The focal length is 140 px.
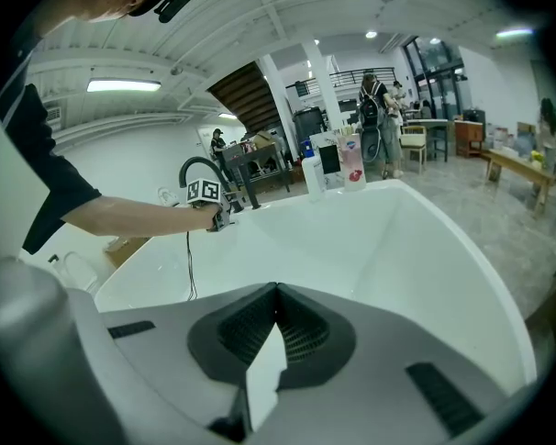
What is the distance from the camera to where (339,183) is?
200.4 cm

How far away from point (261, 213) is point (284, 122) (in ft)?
8.487

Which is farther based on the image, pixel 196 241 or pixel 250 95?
pixel 250 95

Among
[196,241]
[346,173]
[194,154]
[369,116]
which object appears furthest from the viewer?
[194,154]

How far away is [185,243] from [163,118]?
3.412 metres

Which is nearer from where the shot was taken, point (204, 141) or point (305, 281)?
point (305, 281)

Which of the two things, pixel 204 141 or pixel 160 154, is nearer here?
pixel 160 154

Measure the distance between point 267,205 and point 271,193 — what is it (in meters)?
2.130

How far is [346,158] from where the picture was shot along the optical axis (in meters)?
0.387

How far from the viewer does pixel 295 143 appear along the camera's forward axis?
8.523 feet

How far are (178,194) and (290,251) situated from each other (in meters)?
3.400

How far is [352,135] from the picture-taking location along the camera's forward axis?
1.134 ft

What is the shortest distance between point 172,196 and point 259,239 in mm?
3044

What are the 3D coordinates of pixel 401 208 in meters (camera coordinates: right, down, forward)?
(0.402, -0.043, 0.363)

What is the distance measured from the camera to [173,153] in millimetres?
2744

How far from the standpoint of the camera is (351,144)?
0.359 m

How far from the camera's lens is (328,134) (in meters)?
1.733

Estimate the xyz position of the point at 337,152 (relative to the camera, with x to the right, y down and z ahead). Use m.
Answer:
(0.885, -1.038, 1.842)

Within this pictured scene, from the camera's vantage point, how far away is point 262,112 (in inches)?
130.16

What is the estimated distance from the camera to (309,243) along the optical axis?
55.8 cm

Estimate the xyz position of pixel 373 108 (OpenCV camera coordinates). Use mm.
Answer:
(1176, -1384, 1191)

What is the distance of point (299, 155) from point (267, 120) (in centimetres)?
212.6

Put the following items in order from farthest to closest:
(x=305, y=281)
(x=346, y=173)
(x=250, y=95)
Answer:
(x=250, y=95) → (x=305, y=281) → (x=346, y=173)
